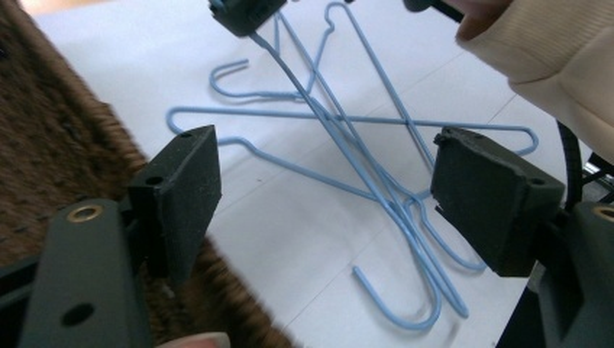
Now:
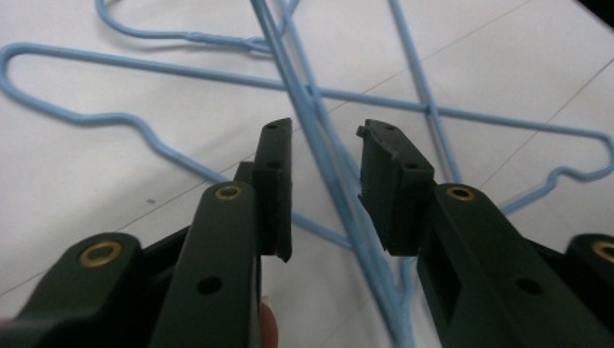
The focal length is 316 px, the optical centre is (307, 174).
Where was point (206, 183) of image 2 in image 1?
[286, 169]
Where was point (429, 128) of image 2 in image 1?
[410, 134]
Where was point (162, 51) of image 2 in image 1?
[247, 103]
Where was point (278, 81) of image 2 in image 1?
[313, 114]
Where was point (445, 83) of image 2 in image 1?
[416, 106]
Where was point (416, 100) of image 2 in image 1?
[398, 117]
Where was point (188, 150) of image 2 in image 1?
[273, 153]
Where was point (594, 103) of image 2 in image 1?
[518, 110]
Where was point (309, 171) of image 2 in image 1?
[341, 161]
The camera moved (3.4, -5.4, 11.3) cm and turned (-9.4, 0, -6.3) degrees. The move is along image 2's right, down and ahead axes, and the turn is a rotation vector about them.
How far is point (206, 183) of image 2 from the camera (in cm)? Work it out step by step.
In image 1: (286, 169)
Lens distortion: small
With the camera's turn undone = (286, 169) rotated by (9.4, 0, 6.3) degrees = (289, 114)
Disparity in x = 289 - 206 = 83 px
Pixels from centre = 289 - 307 = -18 px
Depth = (focal length * move right - pixels from centre * move ahead) / disparity = (316 * 3.4 - (-18) * 11.3) / 83 = (1074.4 - (-203.4)) / 83 = 1277.8 / 83 = 15.4 cm
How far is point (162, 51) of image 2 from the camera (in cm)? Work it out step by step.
In image 1: (247, 103)
Lens distortion: small
With the camera's turn undone = (247, 103) rotated by (9.4, 0, 6.3) degrees = (255, 39)
Disparity in x = 255 - 162 = 93 px
Pixels from centre = 255 - 307 = -52 px
Depth = (focal length * move right - pixels from centre * move ahead) / disparity = (316 * 3.4 - (-52) * 11.3) / 93 = (1074.4 - (-587.6)) / 93 = 1662 / 93 = 17.9 cm
